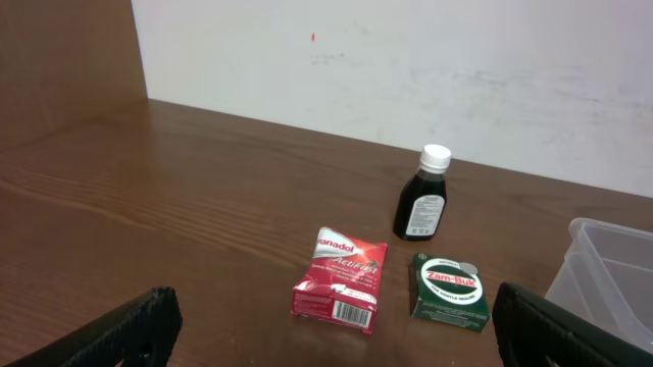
> Gripper needs to go left or right to reach the container at pixel (x=602, y=286)?
right
> Say which of the red Panadol packet and the white cap is closer to the gripper's fingertips.
red Panadol packet
> What is the current distance between the fingertips and the green Zam-Buk box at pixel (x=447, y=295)? Give it in inches. Leave out the unit.
8.9
> How far must I push the gripper forward so the fingertips line up with the container at pixel (x=602, y=286)? Give it in inches. Leave out the unit.
3.8
